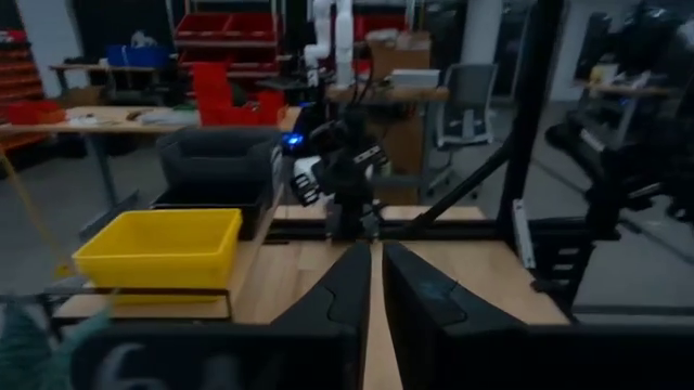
Which of the spot at pixel (x=392, y=56) and the spot at pixel (x=58, y=73) is at the front, depth-wise? Tell me briefly.
The nearer one is the spot at pixel (x=392, y=56).
the spot at pixel (x=468, y=196) further from lens than the spot at pixel (x=415, y=154)
Yes or no?
yes
Which is the closer of the two, the spot at pixel (x=42, y=268) or the spot at pixel (x=557, y=221)? Tell me briefly.
The spot at pixel (x=557, y=221) is nearer the lens.
Quick one: depth of the spot at pixel (x=351, y=238)? Tell me briefly.
Looks like 0.82 meters.
The spot at pixel (x=557, y=221) from the spot at pixel (x=415, y=154), distance? Tell me briefly.
The distance is about 1.76 meters.
